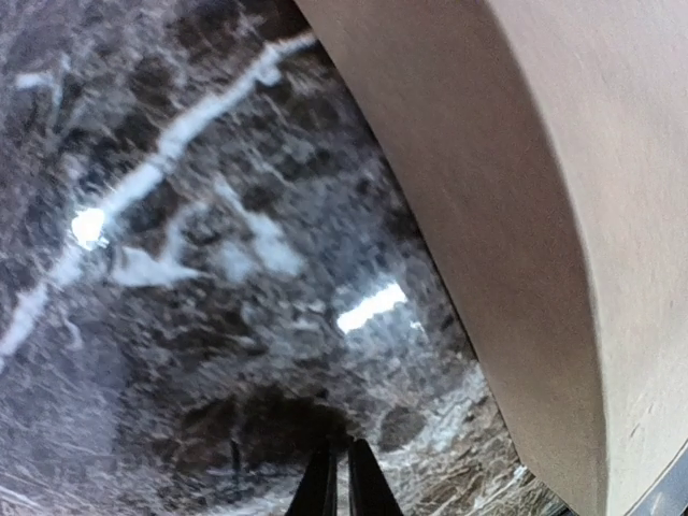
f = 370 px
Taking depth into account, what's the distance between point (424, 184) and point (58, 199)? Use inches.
Around 3.2in, point to point.
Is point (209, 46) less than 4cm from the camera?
no
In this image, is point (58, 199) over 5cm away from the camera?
yes
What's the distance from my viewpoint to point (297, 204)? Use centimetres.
8.1cm from the camera.
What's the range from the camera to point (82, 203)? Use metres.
Its depth is about 0.069m.
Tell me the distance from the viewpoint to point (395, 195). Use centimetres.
Roughly 8.6cm.
